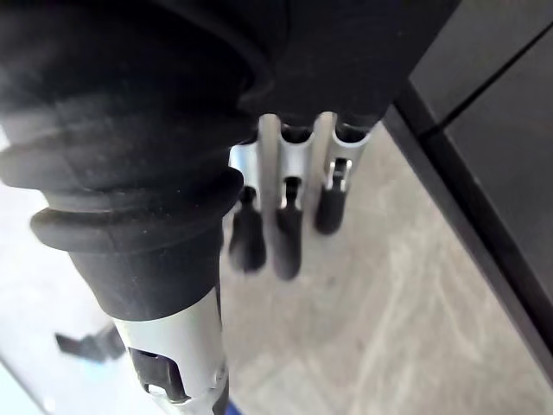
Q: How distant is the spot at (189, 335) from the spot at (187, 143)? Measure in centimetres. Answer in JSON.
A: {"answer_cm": 4.9}
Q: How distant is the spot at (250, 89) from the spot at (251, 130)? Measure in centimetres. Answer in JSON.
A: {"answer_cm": 1.1}
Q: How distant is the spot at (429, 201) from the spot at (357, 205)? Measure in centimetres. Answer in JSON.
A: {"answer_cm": 9.6}
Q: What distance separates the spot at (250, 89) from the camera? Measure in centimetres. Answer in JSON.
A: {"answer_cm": 7.1}
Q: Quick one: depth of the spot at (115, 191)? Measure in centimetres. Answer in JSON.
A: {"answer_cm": 5.2}
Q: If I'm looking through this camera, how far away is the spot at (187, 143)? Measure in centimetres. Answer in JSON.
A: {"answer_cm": 5.3}
